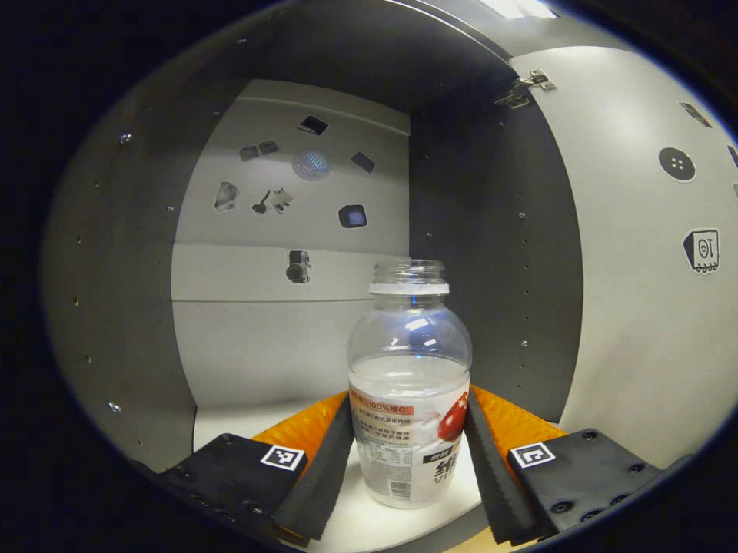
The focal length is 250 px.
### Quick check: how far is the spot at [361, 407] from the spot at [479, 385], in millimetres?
~222 mm

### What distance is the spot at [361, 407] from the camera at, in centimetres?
10.1 cm, roughly.

